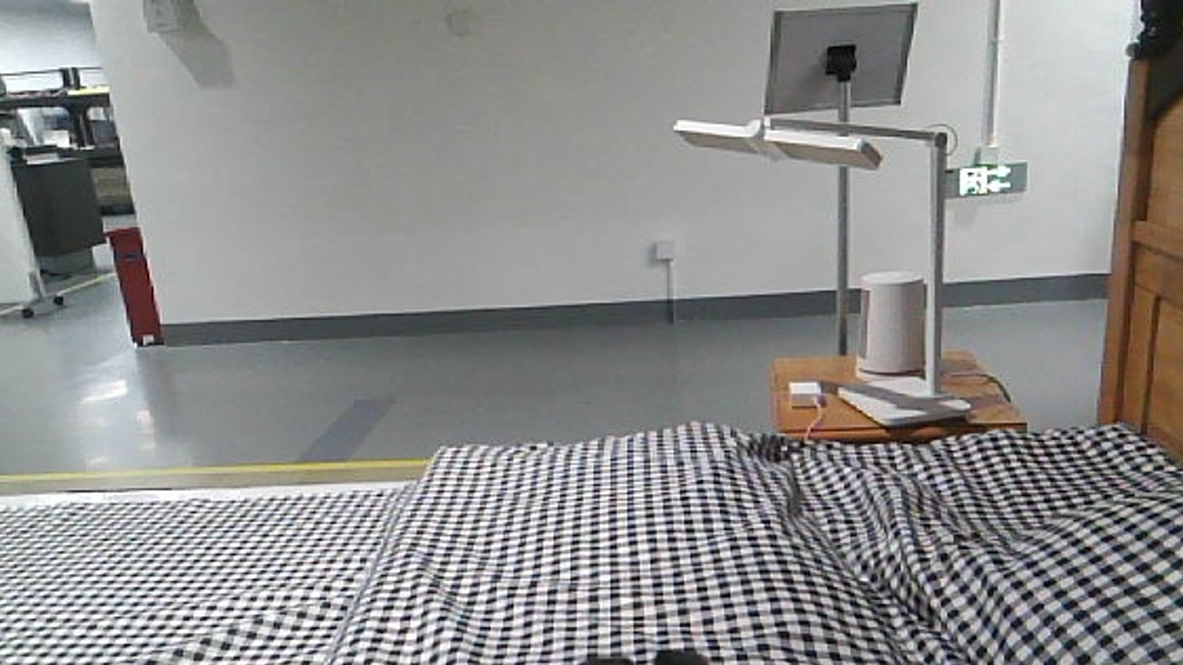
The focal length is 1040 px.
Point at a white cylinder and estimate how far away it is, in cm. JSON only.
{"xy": [889, 295], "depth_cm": 188.3}
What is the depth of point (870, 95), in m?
2.221
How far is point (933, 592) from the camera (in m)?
1.000
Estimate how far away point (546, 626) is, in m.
0.965
